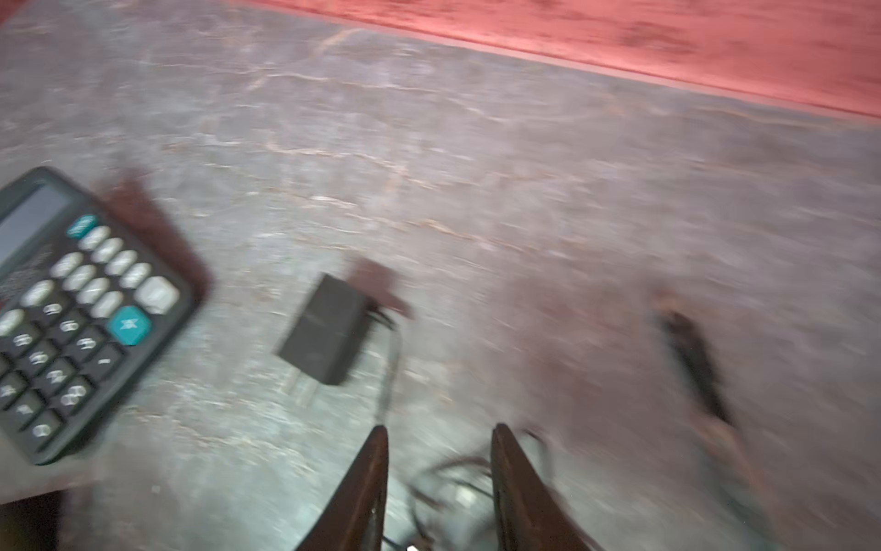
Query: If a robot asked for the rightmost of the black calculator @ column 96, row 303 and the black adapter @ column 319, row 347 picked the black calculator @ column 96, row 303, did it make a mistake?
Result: Yes
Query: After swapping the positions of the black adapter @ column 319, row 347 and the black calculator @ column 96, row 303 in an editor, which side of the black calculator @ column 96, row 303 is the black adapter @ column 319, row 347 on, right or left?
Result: Left
